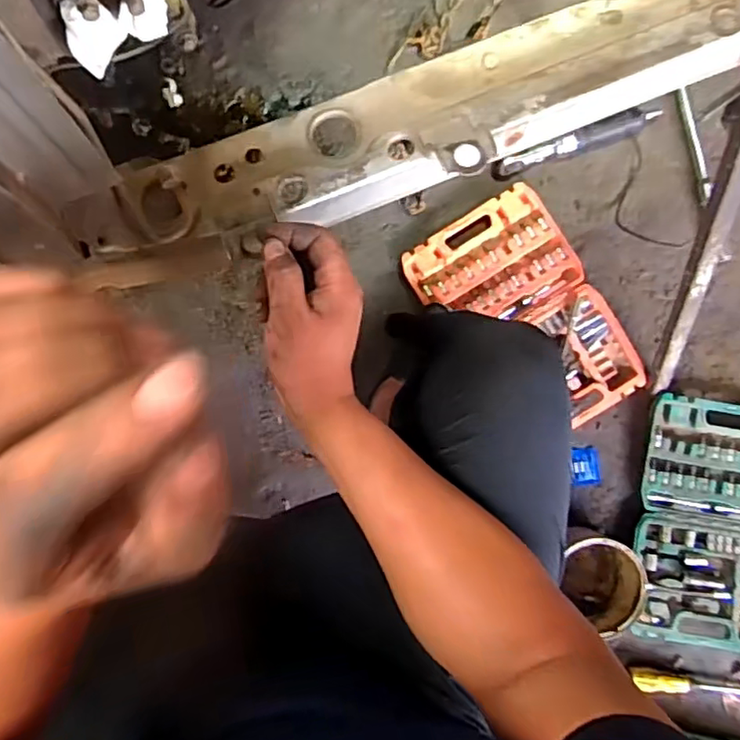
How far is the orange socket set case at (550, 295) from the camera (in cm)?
104.6
